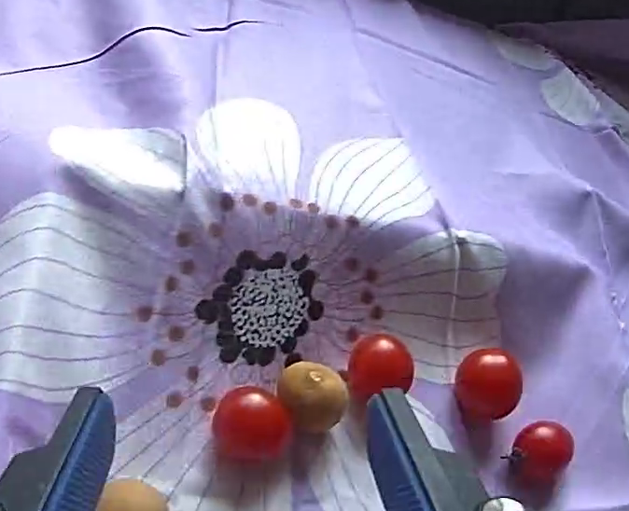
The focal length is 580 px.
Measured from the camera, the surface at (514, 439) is 9.6 inches away.
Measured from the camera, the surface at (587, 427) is 9.7 inches away.
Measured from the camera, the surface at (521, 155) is 15.2 inches away.
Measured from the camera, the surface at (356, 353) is 8.9 inches away.
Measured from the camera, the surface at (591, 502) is 8.8 inches away.
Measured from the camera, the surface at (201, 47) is 12.6 inches away.
